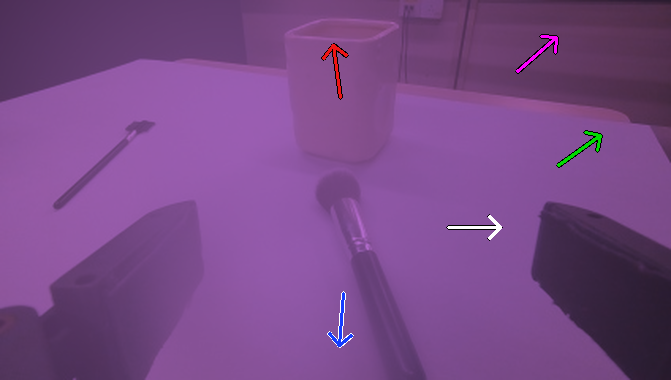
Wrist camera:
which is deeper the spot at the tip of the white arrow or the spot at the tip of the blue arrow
the spot at the tip of the white arrow

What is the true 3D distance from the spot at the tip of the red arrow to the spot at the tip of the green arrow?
291 mm

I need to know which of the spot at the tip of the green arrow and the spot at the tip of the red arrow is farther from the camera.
the spot at the tip of the green arrow

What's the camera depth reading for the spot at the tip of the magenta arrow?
1222 mm

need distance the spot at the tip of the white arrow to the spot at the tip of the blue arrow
142 mm

